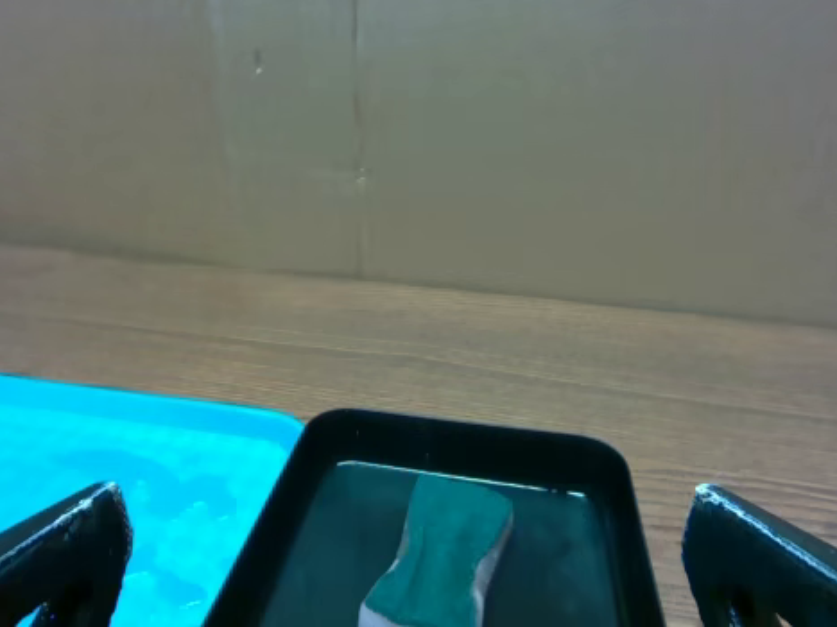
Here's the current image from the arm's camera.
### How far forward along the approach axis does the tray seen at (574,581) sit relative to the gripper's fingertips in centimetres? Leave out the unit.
13.9

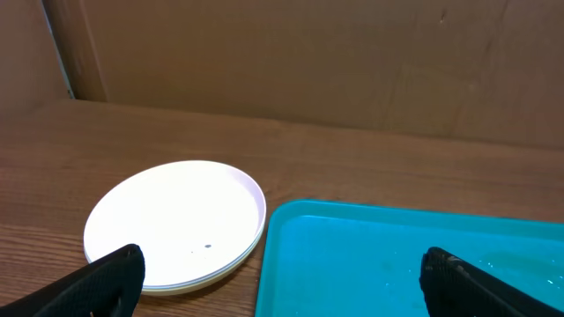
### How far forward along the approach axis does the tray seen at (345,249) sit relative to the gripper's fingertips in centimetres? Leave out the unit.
16.9

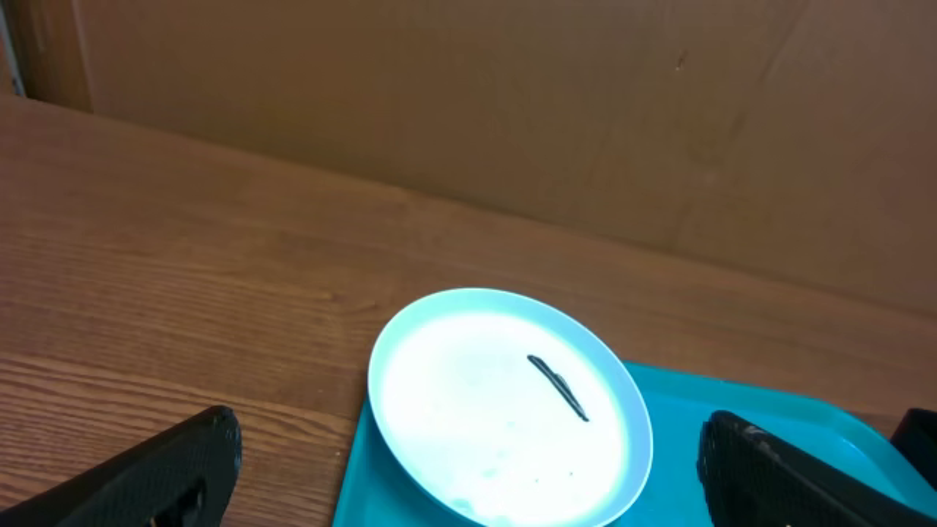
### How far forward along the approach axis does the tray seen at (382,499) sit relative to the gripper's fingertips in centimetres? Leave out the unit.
9.8

